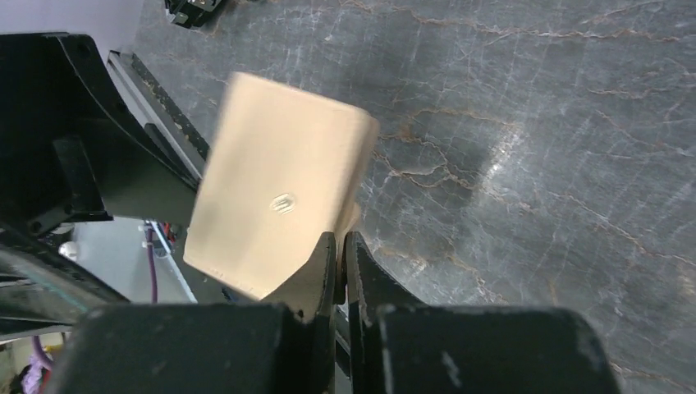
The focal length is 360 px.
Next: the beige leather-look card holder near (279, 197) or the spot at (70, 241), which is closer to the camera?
Going with the beige leather-look card holder near (279, 197).

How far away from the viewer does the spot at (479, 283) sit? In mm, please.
About 204 mm from the camera.

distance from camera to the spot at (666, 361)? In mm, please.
Close to 153 mm.

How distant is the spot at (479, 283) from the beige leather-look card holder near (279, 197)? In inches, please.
~4.9 in

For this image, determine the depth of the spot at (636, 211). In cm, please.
Maybe 15.9 cm.

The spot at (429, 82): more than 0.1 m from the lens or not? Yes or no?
Yes

